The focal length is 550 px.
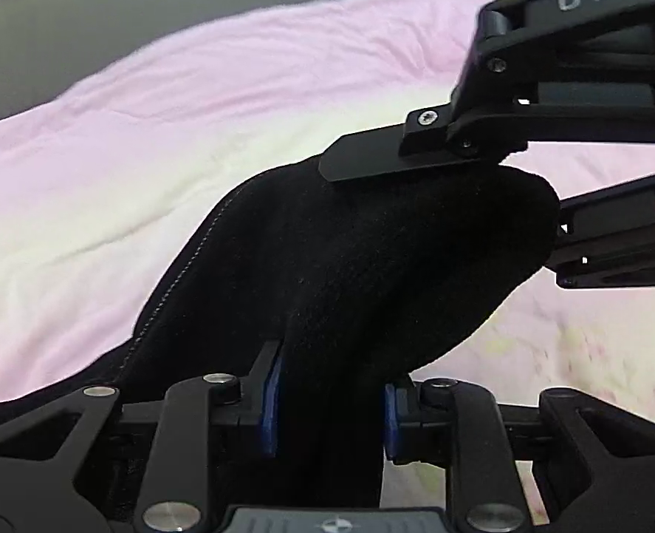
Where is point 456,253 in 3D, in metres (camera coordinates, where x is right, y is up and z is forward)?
(0.035, 0.003, 0.148)

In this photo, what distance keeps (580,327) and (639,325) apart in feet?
0.14

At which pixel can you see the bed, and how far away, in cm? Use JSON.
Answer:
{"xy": [0, 205], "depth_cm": 55.8}

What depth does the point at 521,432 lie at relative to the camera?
0.309 ft

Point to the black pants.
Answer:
(354, 265)

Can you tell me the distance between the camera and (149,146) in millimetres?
630

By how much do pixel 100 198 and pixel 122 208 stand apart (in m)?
0.04

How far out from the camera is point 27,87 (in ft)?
3.13

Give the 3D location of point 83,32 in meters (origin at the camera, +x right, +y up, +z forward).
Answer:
(-0.509, 0.476, 0.984)

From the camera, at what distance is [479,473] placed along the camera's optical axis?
0.07 meters

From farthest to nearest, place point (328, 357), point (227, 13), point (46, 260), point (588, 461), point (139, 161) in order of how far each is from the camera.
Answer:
point (227, 13), point (139, 161), point (46, 260), point (328, 357), point (588, 461)

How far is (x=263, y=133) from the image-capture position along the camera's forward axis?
631mm

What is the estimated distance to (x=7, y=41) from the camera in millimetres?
925

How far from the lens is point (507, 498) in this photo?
0.217 feet

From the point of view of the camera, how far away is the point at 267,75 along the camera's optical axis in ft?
2.50

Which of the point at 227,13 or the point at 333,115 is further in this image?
the point at 227,13

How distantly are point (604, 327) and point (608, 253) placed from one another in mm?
174

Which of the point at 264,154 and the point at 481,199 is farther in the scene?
the point at 264,154

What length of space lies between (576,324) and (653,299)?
66 mm
